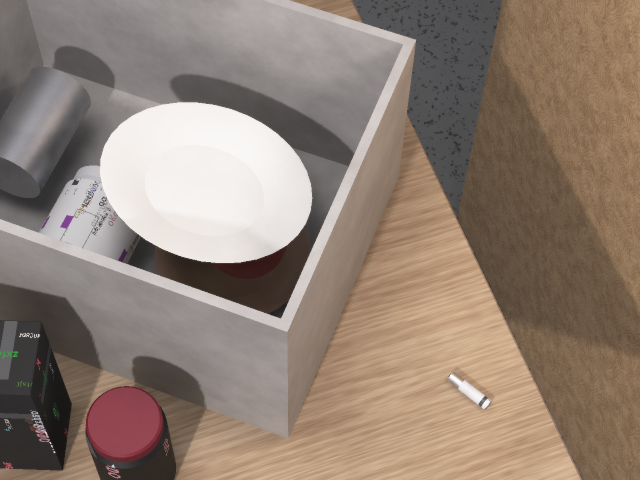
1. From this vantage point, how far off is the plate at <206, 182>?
1.19 m
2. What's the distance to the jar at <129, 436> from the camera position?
1.08 m
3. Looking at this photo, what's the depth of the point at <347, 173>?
1.09 m
